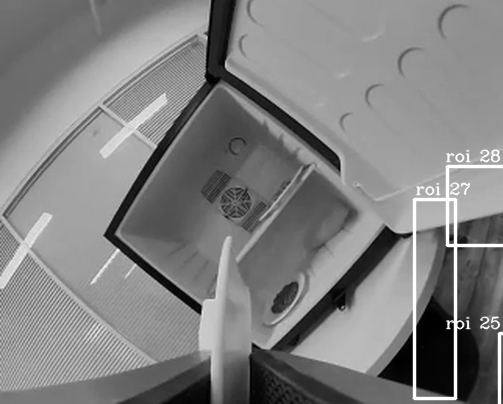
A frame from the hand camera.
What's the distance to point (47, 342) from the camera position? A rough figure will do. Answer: 1096 millimeters.
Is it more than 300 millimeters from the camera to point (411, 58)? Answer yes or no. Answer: No.
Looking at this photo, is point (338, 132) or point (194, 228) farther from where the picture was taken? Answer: Point (194, 228).
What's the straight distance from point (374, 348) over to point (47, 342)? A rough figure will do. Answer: 1888 millimeters.
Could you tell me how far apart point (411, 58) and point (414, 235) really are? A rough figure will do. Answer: 318 millimeters.
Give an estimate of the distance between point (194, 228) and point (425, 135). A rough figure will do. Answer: 572 millimeters.
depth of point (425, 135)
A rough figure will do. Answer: 240 millimeters.
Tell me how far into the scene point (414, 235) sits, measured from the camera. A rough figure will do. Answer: 393 millimeters.
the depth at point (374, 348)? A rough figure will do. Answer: 288 millimeters.
